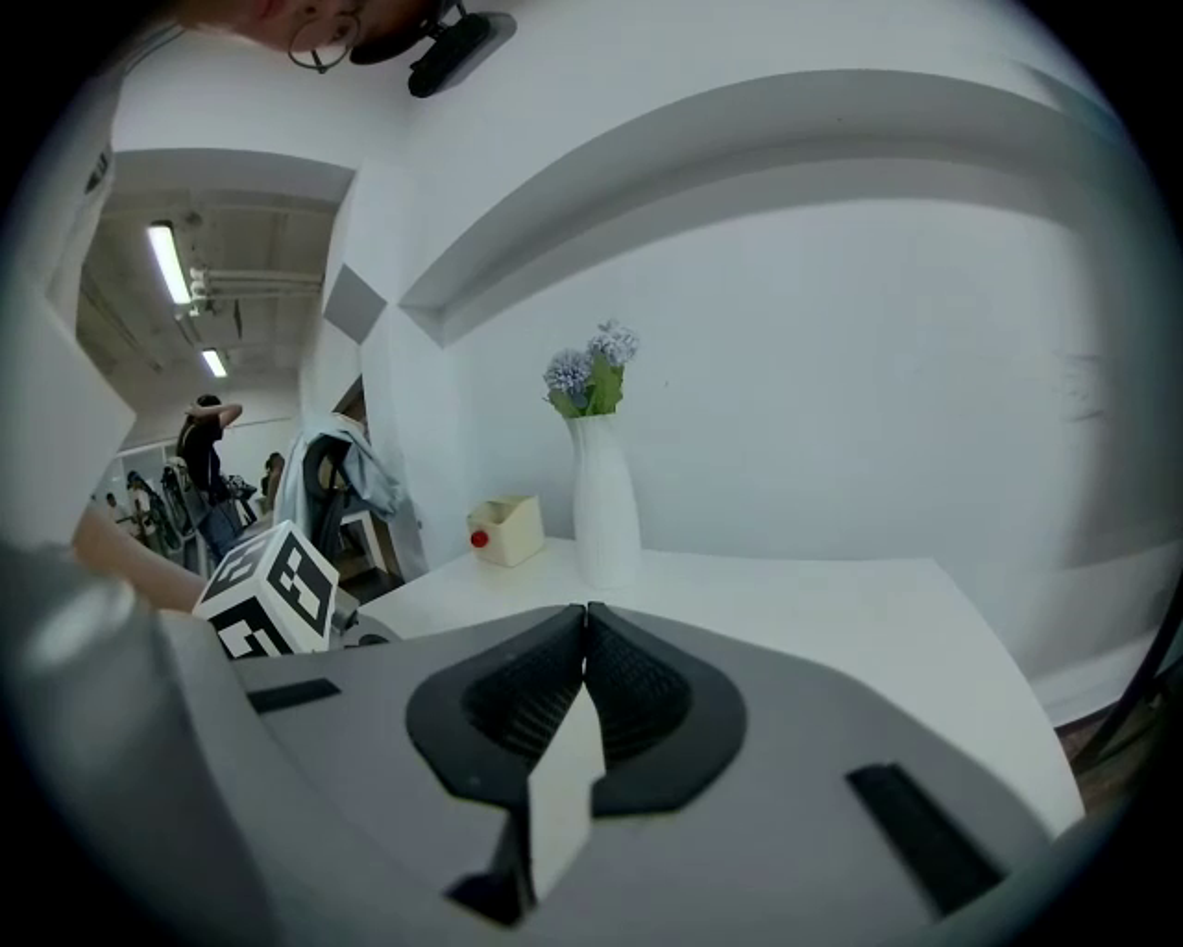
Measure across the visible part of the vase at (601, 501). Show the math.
Actual size ~ 8.3 cm
Opposite edges: (574, 504), (634, 499)
Size in pixels = sqrt((634 - 574)**2 + (504 - 499)**2) = 60 px
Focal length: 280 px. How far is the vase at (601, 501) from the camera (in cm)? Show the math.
Depth = focal length * actual size / size in pixels = 280 * 8.3 / 60 = 38.7 cm
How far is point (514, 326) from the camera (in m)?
0.704
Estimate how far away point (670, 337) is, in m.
0.503
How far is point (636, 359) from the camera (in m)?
0.546
